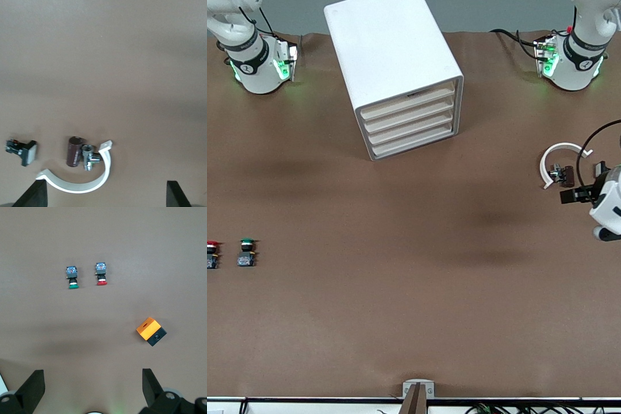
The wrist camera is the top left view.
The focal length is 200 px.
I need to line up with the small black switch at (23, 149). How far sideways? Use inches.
7.5 in to the left.
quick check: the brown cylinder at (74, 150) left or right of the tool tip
Left.
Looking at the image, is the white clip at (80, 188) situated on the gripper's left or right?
Left.
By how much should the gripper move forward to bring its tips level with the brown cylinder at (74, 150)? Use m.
Approximately 0.252 m.
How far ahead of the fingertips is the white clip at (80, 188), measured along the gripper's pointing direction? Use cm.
Approximately 30.8 cm.
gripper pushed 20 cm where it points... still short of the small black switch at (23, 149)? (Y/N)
Y.
